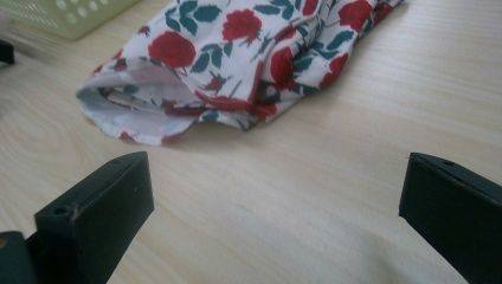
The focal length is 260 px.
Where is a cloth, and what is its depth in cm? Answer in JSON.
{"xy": [225, 58], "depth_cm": 17.5}
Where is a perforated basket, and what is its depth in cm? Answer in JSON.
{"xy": [69, 18], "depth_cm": 28.4}
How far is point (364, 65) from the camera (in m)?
0.19
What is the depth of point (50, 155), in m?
0.19
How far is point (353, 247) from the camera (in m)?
0.11
